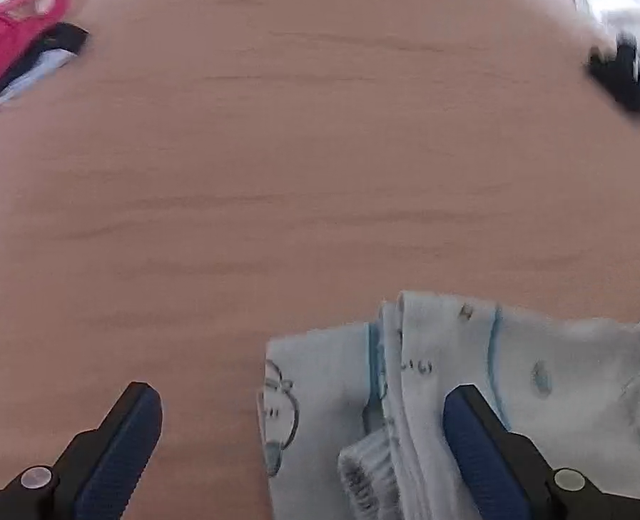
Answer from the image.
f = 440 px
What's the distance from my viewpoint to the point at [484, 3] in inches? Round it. The point at [484, 3] sits about 20 in away.
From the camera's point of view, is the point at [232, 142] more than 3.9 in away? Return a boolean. true
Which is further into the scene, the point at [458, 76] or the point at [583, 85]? Farther: the point at [583, 85]
